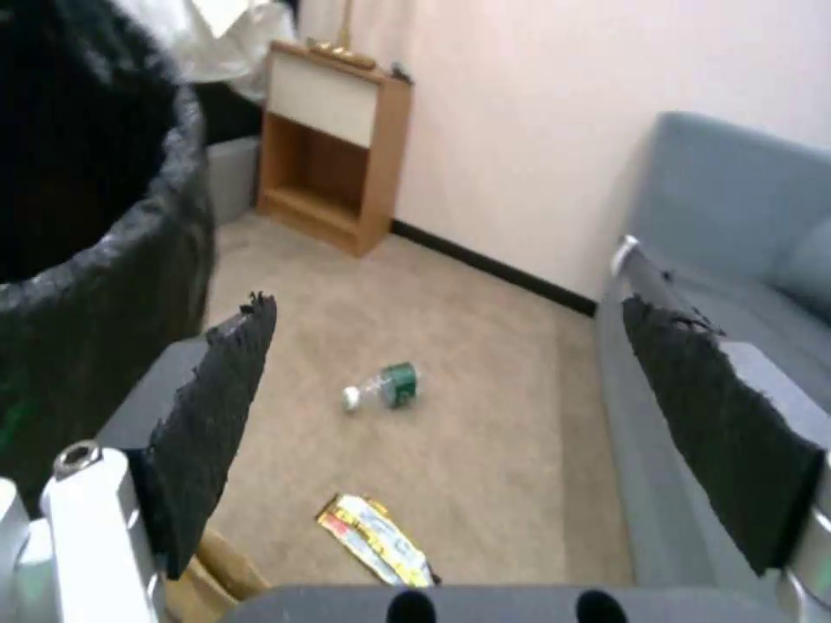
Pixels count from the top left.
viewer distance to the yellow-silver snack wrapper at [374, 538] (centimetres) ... 62
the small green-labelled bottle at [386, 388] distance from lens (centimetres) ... 84
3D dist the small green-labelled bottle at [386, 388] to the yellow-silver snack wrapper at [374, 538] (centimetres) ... 26
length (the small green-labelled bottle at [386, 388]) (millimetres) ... 152
